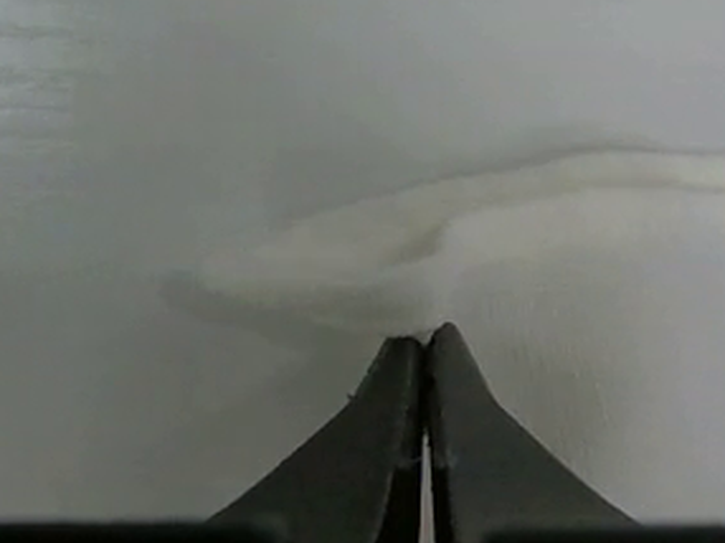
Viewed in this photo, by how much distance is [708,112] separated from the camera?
0.601ft

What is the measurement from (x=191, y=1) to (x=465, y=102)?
0.047 meters

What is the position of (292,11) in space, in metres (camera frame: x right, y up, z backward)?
(-0.010, 0.039, -0.147)

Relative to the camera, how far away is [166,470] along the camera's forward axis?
0.470ft

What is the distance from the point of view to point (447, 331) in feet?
0.471

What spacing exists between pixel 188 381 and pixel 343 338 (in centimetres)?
2.4

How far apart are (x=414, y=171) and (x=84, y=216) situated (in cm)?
5.1

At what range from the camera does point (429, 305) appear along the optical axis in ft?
0.523

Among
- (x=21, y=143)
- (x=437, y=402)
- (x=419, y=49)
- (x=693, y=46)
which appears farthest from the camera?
(x=693, y=46)

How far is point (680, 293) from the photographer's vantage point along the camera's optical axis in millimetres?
182

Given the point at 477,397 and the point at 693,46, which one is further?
the point at 693,46

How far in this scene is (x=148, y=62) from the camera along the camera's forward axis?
13.9 cm

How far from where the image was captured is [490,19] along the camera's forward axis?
161 millimetres

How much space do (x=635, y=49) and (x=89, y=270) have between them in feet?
0.334

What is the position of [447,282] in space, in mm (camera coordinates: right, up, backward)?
(14, -2, -160)

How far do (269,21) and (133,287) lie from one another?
0.142 ft

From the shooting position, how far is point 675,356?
18.2cm

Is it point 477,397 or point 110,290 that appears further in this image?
point 110,290

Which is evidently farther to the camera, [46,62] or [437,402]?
[46,62]

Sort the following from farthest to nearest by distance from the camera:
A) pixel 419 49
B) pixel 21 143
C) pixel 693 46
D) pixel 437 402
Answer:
1. pixel 693 46
2. pixel 419 49
3. pixel 21 143
4. pixel 437 402

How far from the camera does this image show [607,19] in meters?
0.172

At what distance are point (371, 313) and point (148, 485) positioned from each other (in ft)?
0.134

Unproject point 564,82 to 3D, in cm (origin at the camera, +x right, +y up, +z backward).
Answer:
(3.5, 3.3, -16.8)
